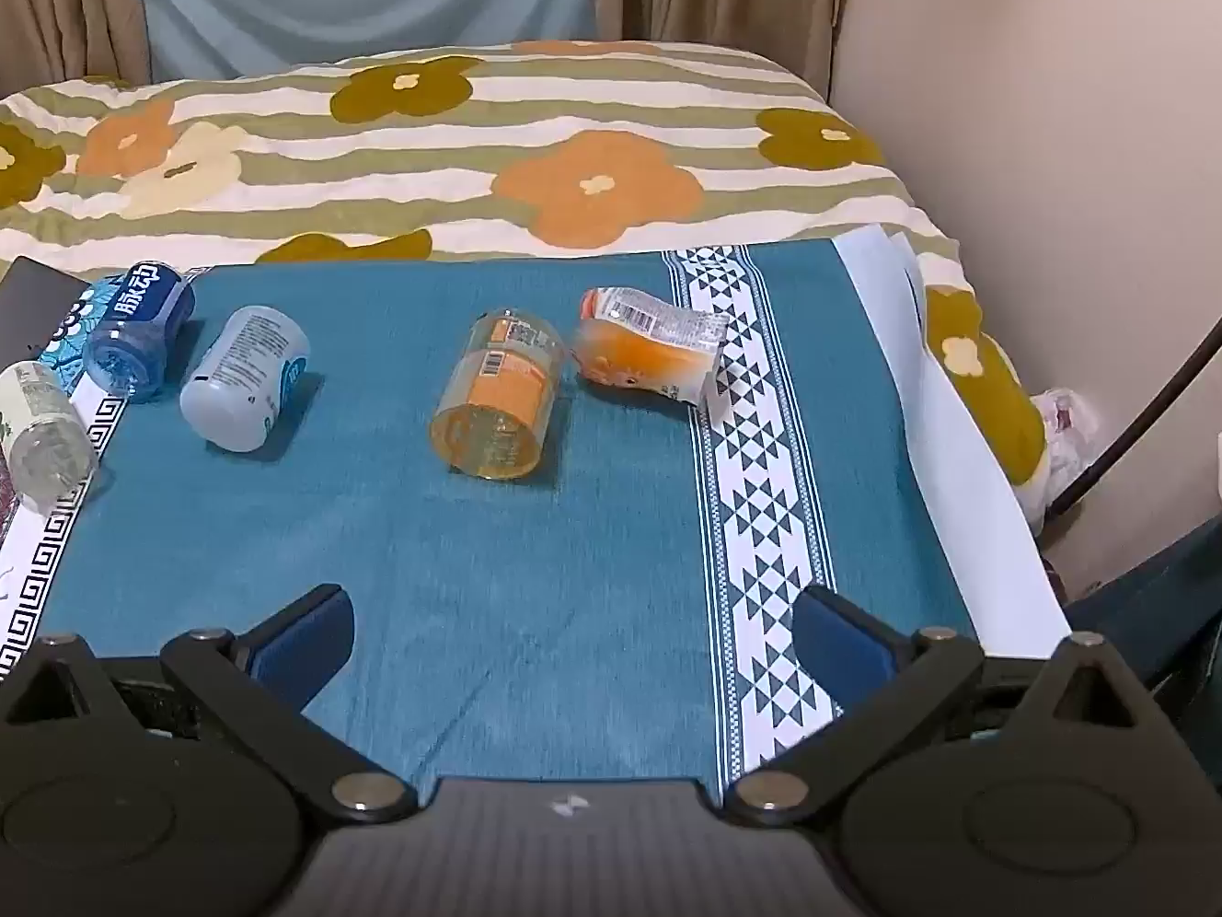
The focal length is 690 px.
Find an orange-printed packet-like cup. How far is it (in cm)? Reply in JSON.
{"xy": [631, 338], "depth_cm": 37.9}
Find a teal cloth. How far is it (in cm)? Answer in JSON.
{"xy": [545, 625], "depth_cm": 32.7}
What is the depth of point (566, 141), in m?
0.962
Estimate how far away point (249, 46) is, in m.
1.378
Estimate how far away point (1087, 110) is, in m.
0.606
